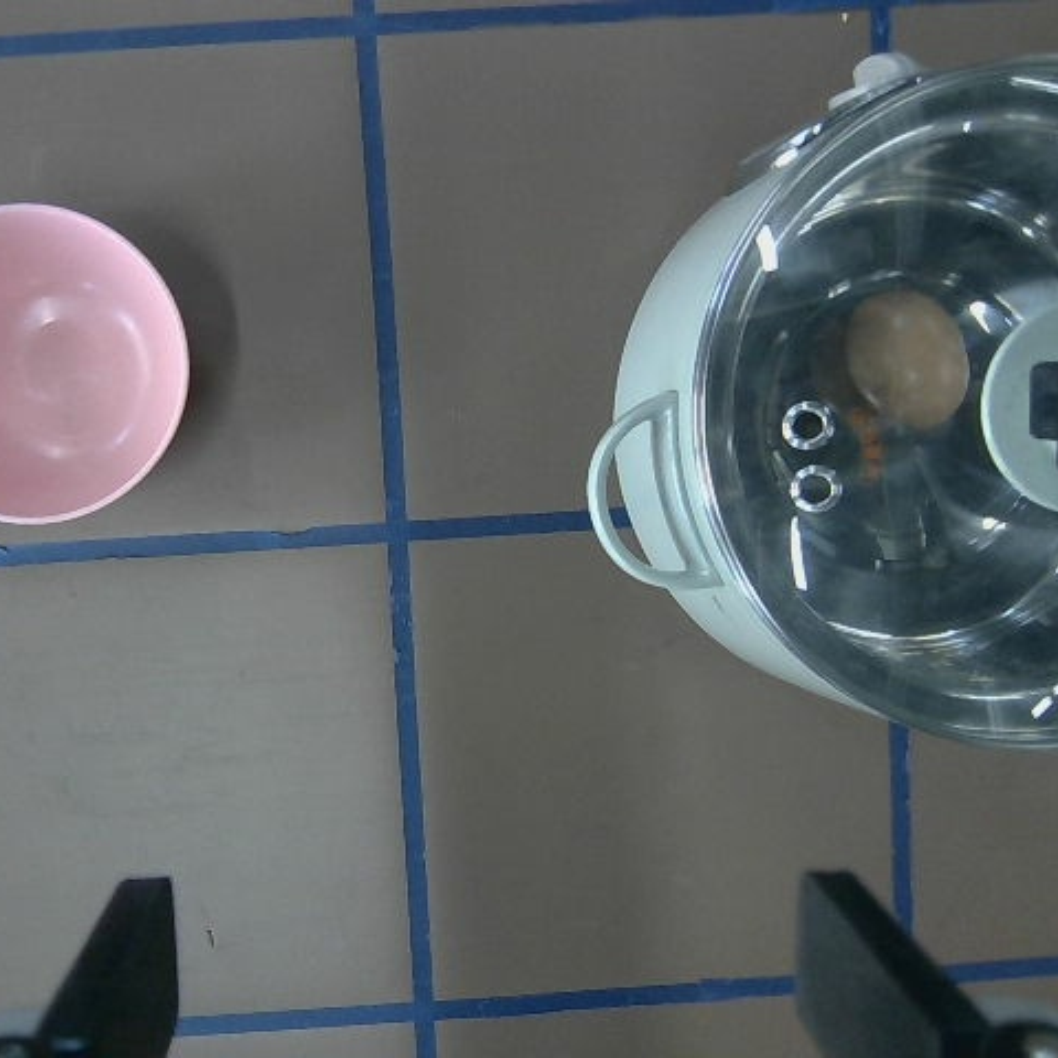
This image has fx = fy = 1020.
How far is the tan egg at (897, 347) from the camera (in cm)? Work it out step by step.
Physical span ≈ 5.8 cm
Opposite edges: (856, 306), (958, 408)
Span in pixels = √((958 - 856)² + (408 - 306)²) = 144 px
Distance from the camera = focal length · physical span / span in pixels = 1020 · 5.8 / 144 = 41.1 cm
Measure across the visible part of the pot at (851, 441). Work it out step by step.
Physical span ≈ 22.1 cm
Opposite edges: (843, 95), (843, 702)
Span in pixels = 702 - 95 = 607 px
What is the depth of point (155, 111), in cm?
47.8
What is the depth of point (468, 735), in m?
0.49
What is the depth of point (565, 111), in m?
0.48
